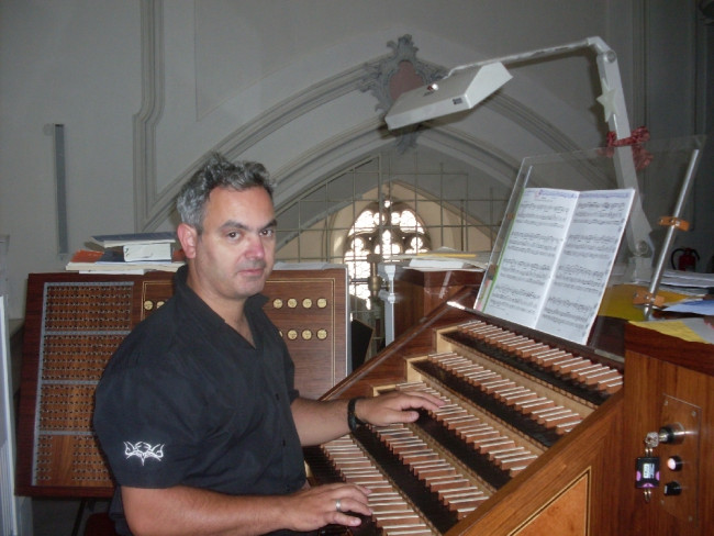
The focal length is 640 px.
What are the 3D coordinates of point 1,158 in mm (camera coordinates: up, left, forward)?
(861, 2800, 5066)

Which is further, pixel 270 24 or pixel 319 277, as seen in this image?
pixel 270 24

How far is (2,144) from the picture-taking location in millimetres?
5055

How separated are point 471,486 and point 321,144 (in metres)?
4.64

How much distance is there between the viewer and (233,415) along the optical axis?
4.56 feet

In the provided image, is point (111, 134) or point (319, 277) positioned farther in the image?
point (111, 134)

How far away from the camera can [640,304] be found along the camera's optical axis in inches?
62.1

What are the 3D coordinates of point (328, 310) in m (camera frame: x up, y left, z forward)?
(-0.16, 0.10, 2.36)

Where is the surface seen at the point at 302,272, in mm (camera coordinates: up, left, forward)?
(-18, 201, 2381)

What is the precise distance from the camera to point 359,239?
32.9 feet

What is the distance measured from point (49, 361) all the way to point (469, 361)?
4.90 feet

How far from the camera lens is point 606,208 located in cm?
157

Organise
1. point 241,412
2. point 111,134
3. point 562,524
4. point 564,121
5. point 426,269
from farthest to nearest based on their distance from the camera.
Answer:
point 564,121
point 111,134
point 426,269
point 241,412
point 562,524

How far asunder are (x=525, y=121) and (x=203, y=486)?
5617 mm

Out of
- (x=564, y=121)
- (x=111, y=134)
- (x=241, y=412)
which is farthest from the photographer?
(x=564, y=121)

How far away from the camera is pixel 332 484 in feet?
4.51

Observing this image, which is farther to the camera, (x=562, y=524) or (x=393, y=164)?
(x=393, y=164)

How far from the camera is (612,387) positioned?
134cm

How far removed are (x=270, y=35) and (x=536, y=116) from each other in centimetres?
263

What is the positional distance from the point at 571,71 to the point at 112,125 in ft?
14.1

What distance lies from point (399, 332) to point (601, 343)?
120cm

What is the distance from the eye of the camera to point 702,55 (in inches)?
255

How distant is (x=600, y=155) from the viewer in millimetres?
1718
